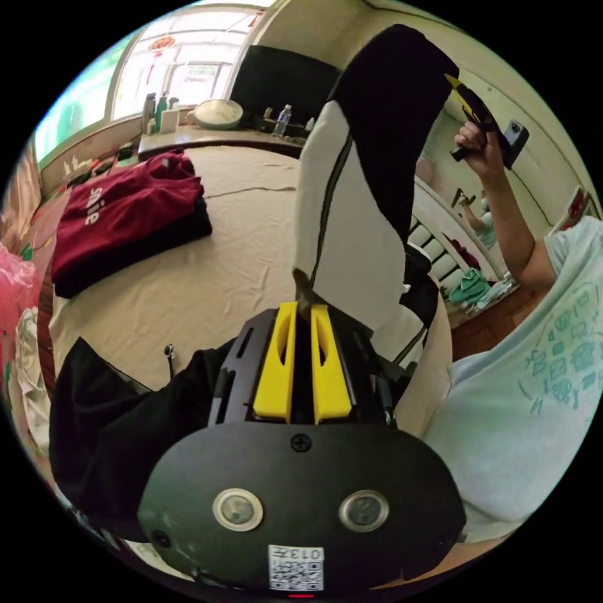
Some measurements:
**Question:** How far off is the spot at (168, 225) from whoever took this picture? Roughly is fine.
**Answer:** The spot at (168, 225) sits about 11 inches away.

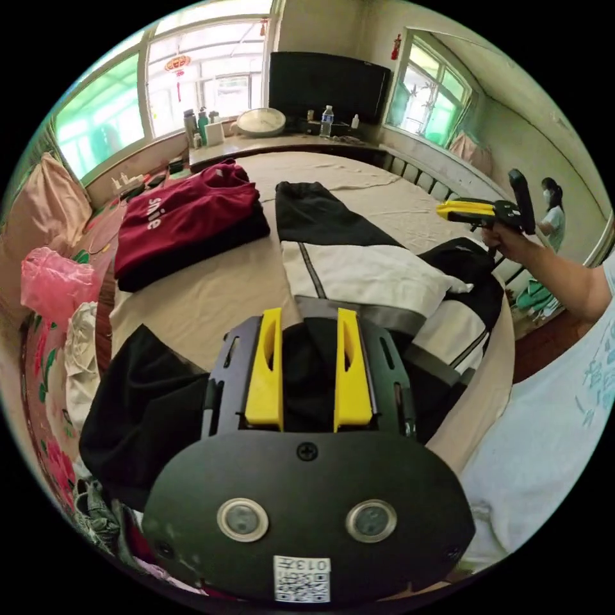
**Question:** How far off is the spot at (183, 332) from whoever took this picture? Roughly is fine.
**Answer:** The spot at (183, 332) sits about 11 inches away.

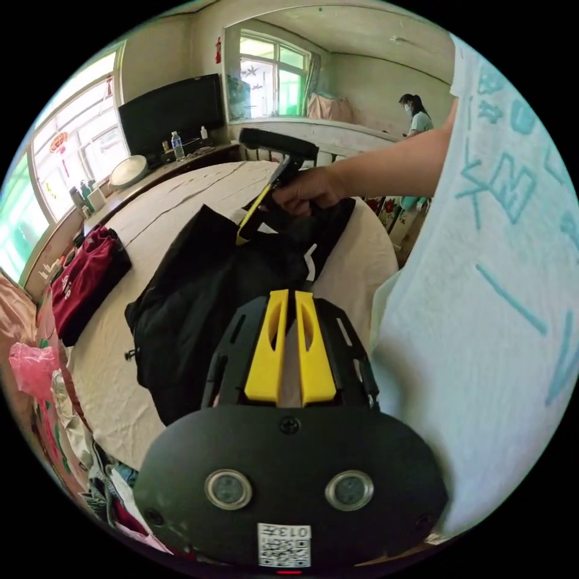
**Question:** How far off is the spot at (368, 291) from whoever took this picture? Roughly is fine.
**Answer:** The spot at (368, 291) sits about 15 inches away.

